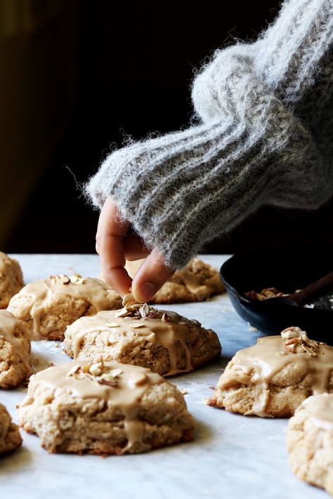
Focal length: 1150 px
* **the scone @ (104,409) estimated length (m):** 0.090
